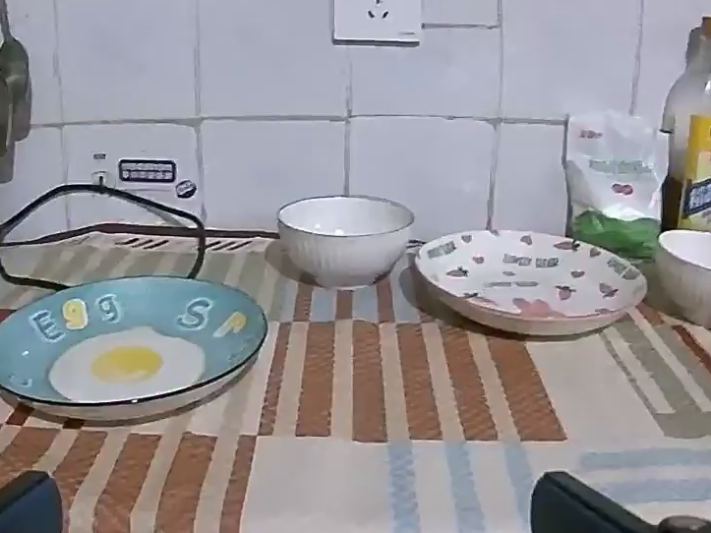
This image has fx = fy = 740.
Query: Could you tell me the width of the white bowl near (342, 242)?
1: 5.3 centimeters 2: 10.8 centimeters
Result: 2
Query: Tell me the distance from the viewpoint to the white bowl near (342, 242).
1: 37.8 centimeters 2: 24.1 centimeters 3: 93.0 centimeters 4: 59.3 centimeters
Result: 4
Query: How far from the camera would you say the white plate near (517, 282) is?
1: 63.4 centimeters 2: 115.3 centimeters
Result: 1
